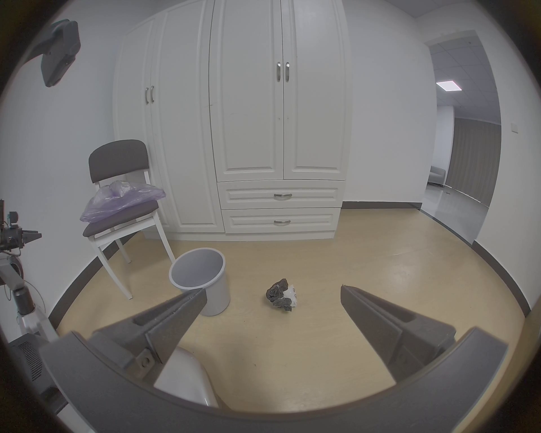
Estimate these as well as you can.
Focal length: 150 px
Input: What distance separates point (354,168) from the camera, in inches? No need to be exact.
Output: 53 inches
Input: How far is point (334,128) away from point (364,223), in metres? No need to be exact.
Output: 0.93 metres
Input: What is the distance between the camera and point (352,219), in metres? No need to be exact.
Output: 1.33 metres
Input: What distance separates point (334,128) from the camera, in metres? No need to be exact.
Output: 0.70 metres
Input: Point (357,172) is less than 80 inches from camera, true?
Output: yes
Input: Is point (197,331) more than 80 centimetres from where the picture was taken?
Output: no
